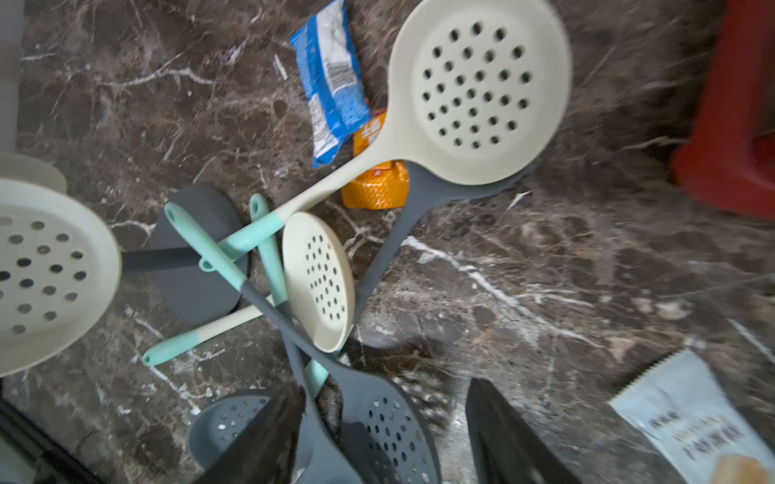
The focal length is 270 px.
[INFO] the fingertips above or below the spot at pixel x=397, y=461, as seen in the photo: above
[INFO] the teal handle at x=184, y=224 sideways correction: left: 177mm
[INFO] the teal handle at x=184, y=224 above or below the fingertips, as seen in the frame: above
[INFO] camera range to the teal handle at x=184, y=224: 235mm
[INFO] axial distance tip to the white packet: 41mm
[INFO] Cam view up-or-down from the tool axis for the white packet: down
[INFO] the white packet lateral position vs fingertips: right: 169mm
